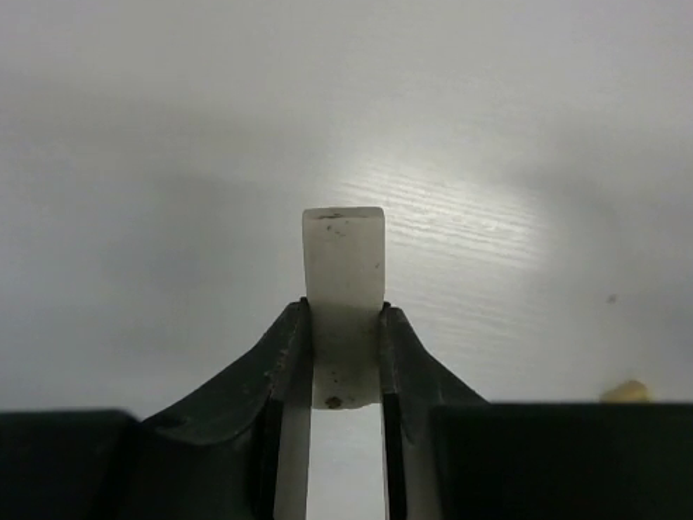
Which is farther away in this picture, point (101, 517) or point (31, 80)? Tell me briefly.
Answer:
Of point (101, 517) and point (31, 80), the more remote from the camera is point (31, 80).
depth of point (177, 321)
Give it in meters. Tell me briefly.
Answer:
The distance from the camera to point (177, 321) is 0.288 meters.
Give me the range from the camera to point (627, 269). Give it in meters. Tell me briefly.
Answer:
Along the camera's viewing axis, point (627, 269) is 0.299 meters out.
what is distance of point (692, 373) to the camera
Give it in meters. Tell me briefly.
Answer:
The depth of point (692, 373) is 0.309 meters.
